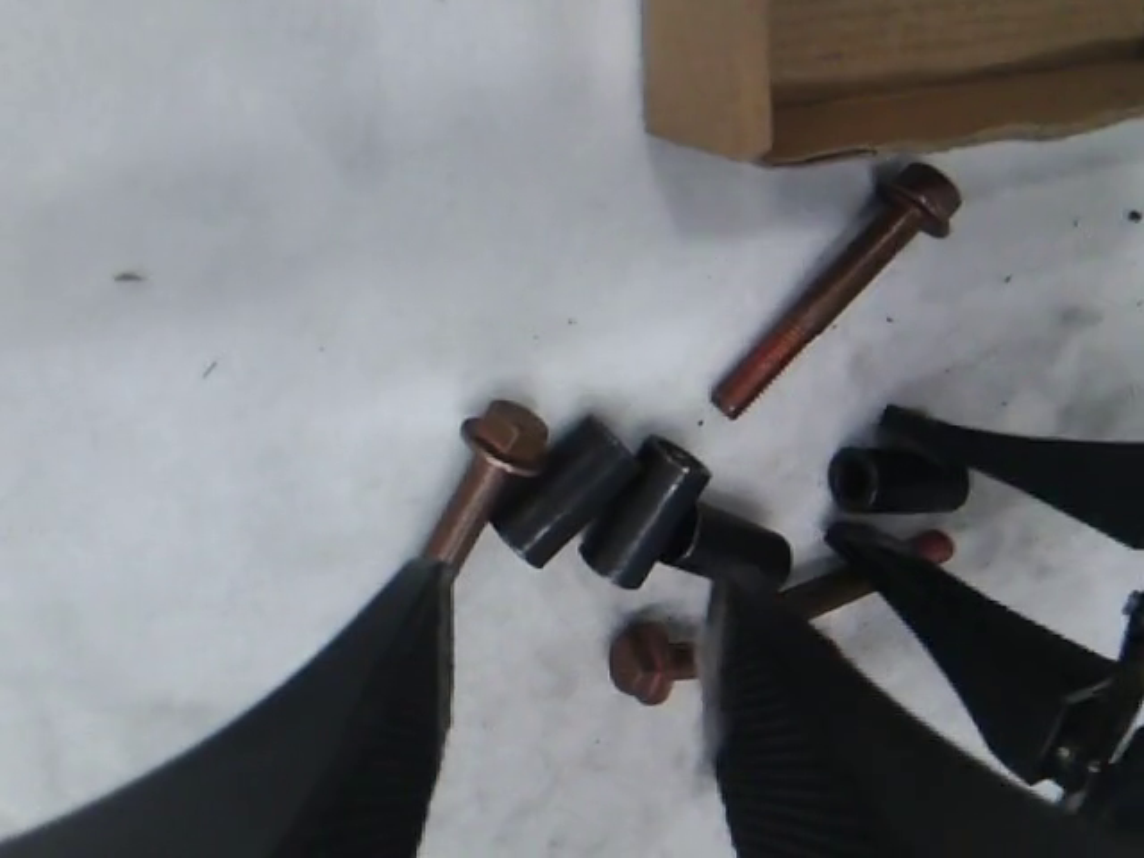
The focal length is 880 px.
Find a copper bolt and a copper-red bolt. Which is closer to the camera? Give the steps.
Copper bolt: at (919, 197), depth ≈ 19.8 cm
Copper-red bolt: at (649, 662), depth ≈ 22.4 cm
Comparison: 19.8 < 22.4
Answer: copper bolt
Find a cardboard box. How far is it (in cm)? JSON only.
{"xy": [948, 97], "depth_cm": 18.8}
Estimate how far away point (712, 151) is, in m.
0.155
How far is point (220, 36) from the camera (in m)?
0.153
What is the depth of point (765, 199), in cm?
20.2
